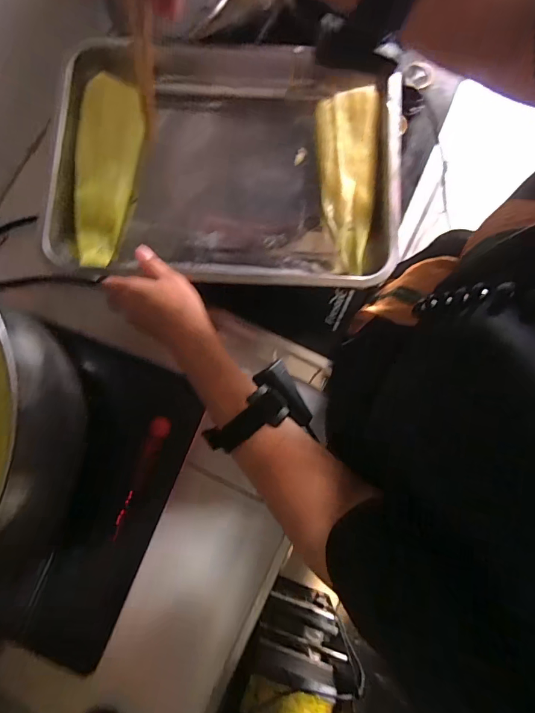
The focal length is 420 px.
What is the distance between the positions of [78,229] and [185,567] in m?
0.430

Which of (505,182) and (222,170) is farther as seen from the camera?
(505,182)

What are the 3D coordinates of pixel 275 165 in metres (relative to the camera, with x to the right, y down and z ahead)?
(0.009, -0.232, 0.505)

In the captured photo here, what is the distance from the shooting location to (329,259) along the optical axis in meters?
0.490

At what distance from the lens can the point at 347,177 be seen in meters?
0.476

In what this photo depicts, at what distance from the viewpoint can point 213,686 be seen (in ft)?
1.601

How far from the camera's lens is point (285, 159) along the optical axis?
509mm

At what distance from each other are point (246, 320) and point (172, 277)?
15.8 centimetres

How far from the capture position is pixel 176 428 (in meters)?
0.518

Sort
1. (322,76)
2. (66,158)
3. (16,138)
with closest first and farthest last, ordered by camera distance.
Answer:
1. (66,158)
2. (322,76)
3. (16,138)

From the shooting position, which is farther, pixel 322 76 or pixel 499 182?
pixel 499 182

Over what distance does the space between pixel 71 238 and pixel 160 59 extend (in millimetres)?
252

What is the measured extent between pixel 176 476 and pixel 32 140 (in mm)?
526

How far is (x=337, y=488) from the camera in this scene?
0.336m

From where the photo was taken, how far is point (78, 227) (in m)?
0.465

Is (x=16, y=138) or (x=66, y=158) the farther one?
(x=16, y=138)

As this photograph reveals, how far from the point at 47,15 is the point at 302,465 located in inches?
26.64

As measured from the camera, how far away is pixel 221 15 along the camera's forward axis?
482 millimetres

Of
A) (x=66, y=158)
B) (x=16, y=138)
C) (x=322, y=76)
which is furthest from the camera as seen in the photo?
(x=16, y=138)

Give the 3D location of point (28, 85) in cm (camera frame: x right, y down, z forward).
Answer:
(-33.0, -37.5, 57.5)

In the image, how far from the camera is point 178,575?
20.79 inches

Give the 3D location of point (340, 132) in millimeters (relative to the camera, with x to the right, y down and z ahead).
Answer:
(86, -264, 490)

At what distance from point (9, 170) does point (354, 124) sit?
48.5 cm
